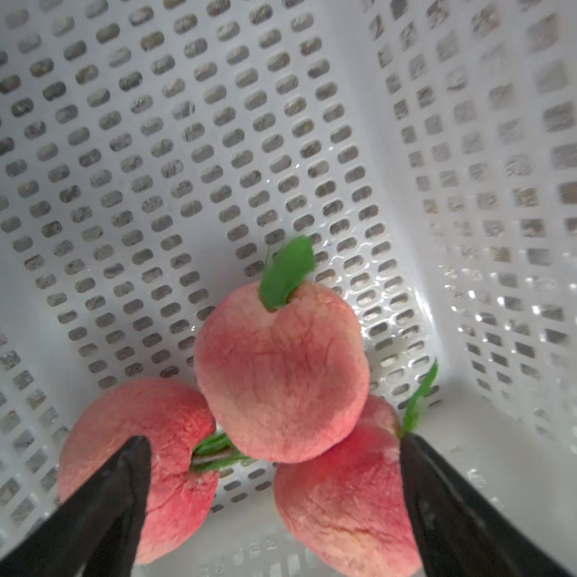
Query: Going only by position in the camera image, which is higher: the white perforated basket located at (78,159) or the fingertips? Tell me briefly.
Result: The white perforated basket located at (78,159) is higher in the camera image.
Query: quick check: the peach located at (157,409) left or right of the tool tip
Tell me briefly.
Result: Left, that's it.
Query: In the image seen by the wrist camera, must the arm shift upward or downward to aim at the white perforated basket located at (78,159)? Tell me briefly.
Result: Camera frame says up.
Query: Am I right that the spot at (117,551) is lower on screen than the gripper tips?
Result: Yes.
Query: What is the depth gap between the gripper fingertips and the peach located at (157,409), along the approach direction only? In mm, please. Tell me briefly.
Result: Close to 31 millimeters.
